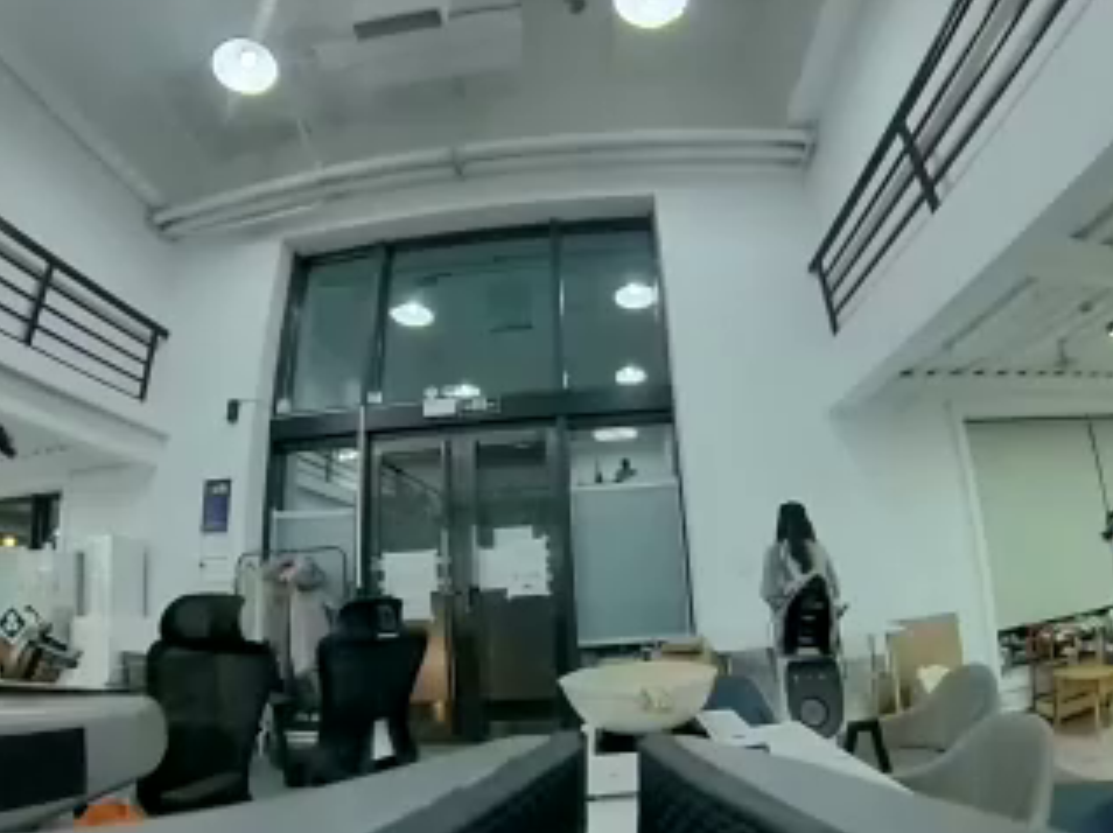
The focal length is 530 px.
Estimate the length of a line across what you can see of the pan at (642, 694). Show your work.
Real size ≈ 23.5 cm
Opposite edges: (568, 698), (705, 698)
Size in the image = 705 - 568 = 137 px
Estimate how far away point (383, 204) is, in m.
4.231
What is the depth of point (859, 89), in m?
3.030
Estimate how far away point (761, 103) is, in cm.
410.0
